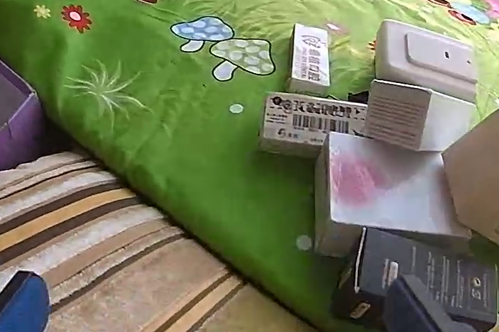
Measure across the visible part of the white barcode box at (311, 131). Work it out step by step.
Real size ~ 3.8 cm
Opposite edges: (309, 155), (316, 97)
Size in pixels = sqrt((316 - 309)**2 + (155 - 97)**2) = 58 px
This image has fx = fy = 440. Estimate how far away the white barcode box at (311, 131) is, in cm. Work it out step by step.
Depth = focal length * real size / size in pixels = 440 * 3.8 / 58 = 28.8 cm
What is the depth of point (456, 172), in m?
0.226
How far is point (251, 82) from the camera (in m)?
0.334
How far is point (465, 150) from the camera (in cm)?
22.6
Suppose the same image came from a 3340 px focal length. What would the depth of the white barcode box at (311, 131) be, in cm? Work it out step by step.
Depth = focal length * real size / size in pixels = 3340 * 3.8 / 58 = 218.8 cm
